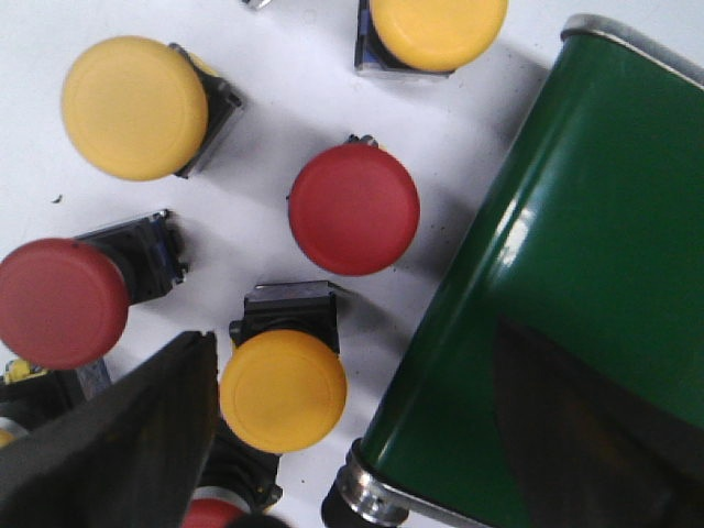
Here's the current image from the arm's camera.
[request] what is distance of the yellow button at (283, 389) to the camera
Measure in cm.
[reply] 16.2cm
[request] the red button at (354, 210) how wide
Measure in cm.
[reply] 3.8cm
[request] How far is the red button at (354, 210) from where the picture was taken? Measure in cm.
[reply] 15.3cm
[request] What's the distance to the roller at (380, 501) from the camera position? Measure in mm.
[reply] 175mm
